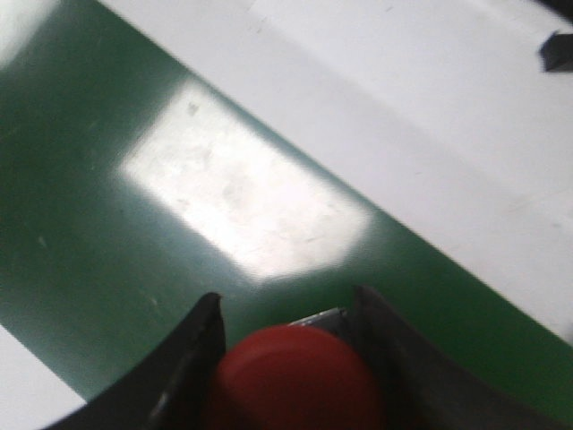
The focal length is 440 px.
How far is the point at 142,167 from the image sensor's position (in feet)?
0.703

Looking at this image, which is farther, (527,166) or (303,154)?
(527,166)

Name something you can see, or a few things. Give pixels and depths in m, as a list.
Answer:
- green belt (108,270): 0.205 m
- red button (300,377): 0.087 m

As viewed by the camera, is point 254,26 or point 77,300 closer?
point 77,300

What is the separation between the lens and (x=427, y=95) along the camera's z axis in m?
0.290

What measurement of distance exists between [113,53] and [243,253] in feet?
0.402

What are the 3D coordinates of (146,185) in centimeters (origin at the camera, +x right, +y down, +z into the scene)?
(-6.6, -0.9, 21.2)

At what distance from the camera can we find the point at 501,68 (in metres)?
0.291

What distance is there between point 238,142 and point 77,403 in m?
0.185

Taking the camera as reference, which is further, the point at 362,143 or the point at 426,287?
the point at 362,143

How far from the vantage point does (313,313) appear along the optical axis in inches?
7.83

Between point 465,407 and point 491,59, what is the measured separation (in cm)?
28.2

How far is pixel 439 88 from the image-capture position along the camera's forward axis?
0.953ft

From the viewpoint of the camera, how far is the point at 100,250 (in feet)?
0.680

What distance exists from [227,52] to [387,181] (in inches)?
5.37

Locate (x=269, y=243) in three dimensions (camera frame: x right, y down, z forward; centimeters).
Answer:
(-0.7, 1.8, 20.5)

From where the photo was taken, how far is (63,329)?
0.202 m

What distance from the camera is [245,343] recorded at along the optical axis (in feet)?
0.309
